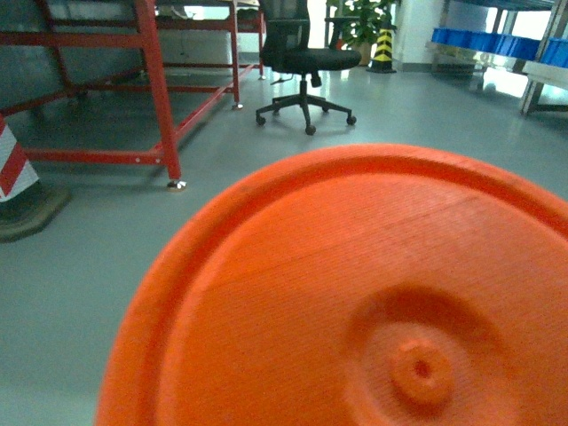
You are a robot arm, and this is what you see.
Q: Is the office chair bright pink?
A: No, the chair is black.
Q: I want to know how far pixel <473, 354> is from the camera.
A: 8.9 cm.
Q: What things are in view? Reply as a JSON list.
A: ["round orange object", "black office chair", "red metal frames", "red and white striped cone", "yellow and black striped cone", "potted plant", "blue bins", "shelves", "floor"]
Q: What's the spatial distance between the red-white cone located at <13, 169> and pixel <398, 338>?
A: 151.5 cm.
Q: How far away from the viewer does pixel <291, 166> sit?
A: 12.1 cm.
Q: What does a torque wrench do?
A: It tightens a bolt or nut to a chosen torque.
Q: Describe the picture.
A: A large round orange object fills the foreground above a grey-green floor, with red metal frames, a black office chair, striped markers, a plant and shelves of blue bins behind it.
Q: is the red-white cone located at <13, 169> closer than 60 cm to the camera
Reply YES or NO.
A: NO.
